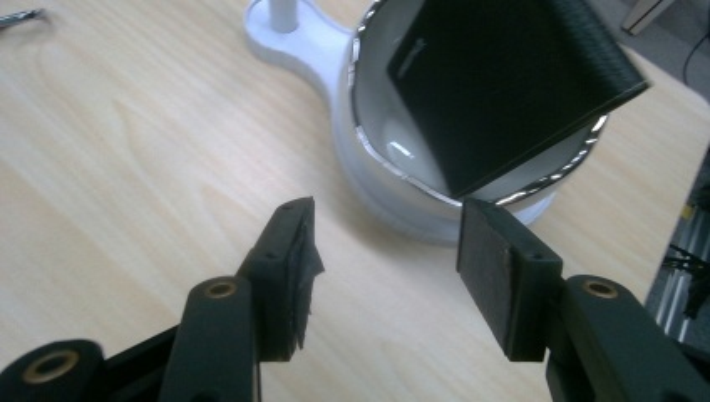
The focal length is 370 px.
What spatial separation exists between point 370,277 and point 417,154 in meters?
0.084

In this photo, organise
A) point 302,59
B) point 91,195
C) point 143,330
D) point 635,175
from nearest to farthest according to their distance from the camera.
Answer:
point 143,330 < point 91,195 < point 302,59 < point 635,175

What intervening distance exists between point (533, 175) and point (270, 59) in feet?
0.645

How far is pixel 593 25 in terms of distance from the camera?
129 millimetres

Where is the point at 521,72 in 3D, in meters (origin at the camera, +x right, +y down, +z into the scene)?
(0.070, -0.054, 0.152)

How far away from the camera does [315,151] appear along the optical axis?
25.1 cm

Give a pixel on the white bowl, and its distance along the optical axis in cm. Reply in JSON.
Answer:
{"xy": [394, 183], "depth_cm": 18.3}

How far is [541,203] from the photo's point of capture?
24.5cm

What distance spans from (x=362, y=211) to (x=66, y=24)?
24.9 cm

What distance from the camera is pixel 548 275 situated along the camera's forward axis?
7.0 cm

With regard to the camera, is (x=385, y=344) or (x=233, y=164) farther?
(x=233, y=164)

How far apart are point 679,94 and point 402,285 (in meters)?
0.316

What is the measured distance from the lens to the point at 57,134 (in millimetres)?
229

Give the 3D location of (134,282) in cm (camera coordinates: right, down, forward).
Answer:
(-12.5, 4.6, 20.6)

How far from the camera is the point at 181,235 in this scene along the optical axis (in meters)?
0.219

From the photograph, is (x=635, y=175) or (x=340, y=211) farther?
(x=635, y=175)

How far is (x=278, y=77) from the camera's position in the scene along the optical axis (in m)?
0.267

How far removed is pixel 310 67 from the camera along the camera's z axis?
257 millimetres
